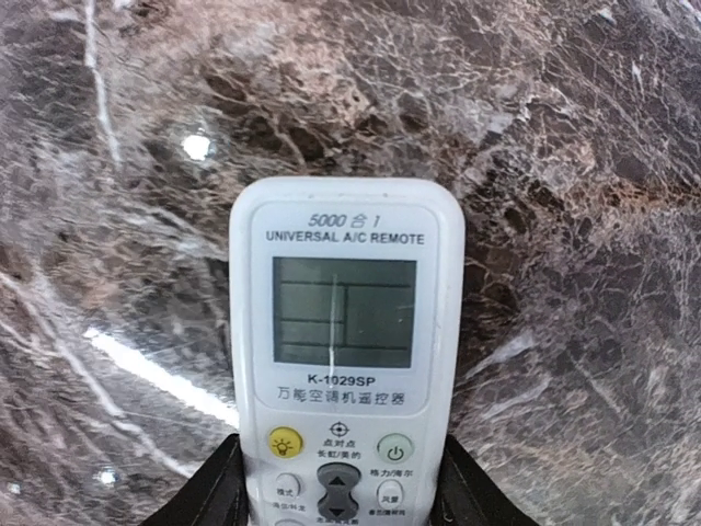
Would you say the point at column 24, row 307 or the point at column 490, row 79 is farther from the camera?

I think the point at column 24, row 307.

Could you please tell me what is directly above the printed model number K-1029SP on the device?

The display screen

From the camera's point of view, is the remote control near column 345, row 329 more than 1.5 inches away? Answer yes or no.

yes

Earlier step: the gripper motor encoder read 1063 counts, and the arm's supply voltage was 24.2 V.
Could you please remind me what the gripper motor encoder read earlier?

1063 counts

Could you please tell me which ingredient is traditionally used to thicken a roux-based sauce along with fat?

Flour

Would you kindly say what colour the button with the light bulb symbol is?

The light bulb button is yellow.

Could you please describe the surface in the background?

A shiny, brown marble-patterned surface

